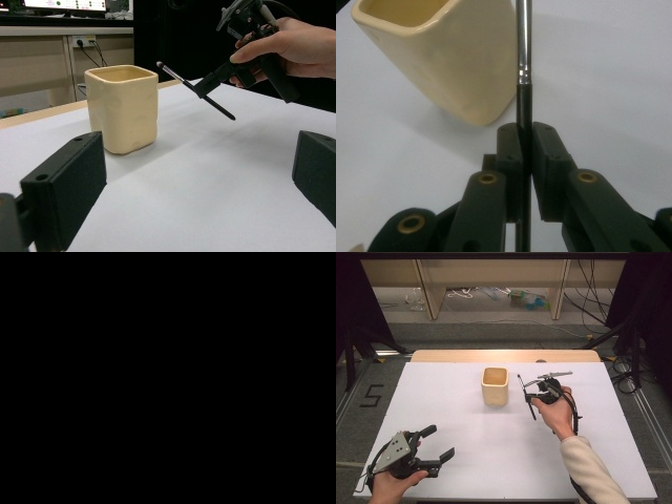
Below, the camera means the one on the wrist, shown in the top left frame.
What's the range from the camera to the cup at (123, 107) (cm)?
~29.4 cm
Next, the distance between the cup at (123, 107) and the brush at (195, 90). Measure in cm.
~12.3 cm
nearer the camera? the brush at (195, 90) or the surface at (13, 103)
the brush at (195, 90)
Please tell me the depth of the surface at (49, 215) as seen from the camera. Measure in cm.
~6.4 cm
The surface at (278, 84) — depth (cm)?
~32.7 cm
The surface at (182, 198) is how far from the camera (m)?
~0.261 m
